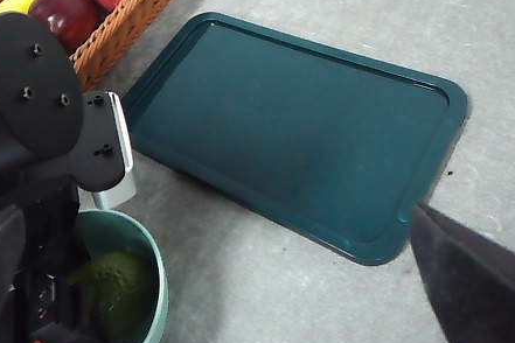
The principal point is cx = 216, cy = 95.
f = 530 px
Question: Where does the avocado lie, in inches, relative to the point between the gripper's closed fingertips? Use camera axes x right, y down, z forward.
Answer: (-2.4, 3.5, 7.8)

